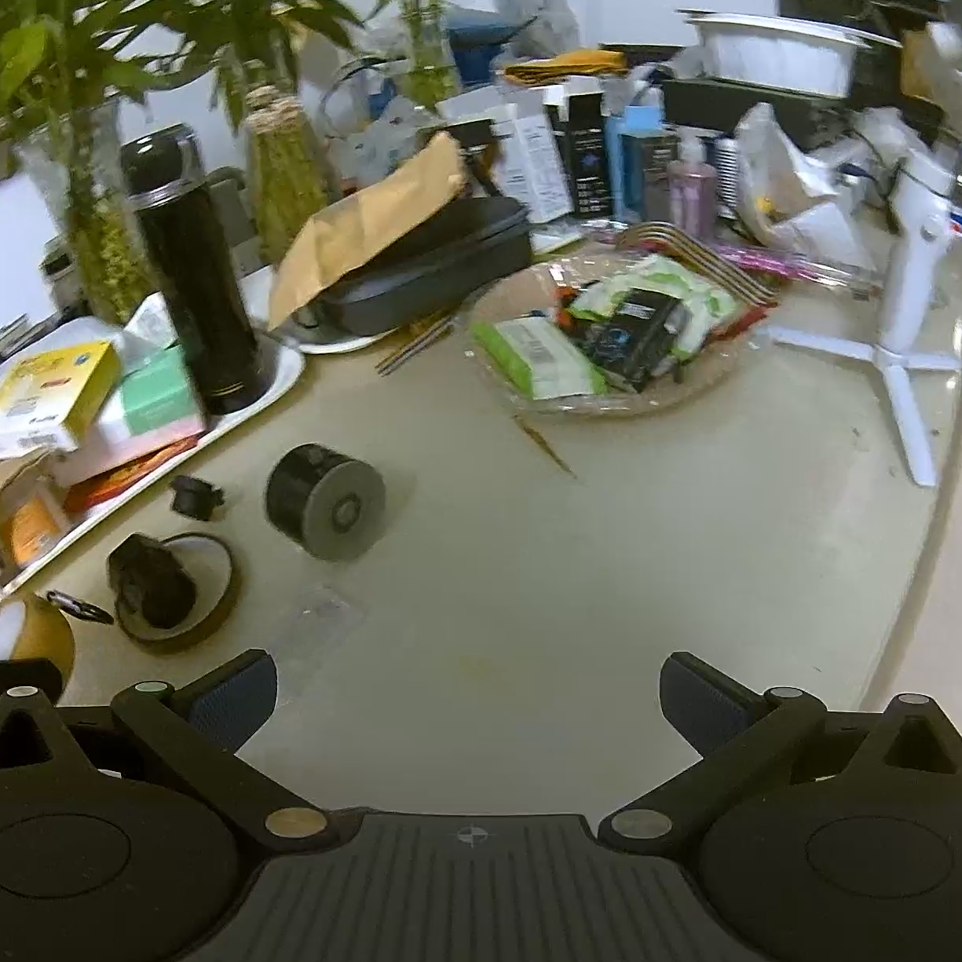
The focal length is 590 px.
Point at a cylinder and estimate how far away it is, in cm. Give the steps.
Pixel: (325, 498)
Edge pixels: (306, 551), (345, 454)
Size in pixels = √((345 - 306)² + (551 - 454)²) = 105 px
Actual size ≈ 5.5 cm
Depth = focal length · actual size / size in pixels = 590 · 5.5 / 105 = 30.9 cm
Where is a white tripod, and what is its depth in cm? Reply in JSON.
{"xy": [902, 299], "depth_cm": 31.7}
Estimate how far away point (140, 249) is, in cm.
44.4
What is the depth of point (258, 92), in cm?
36.5
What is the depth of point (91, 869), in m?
0.041
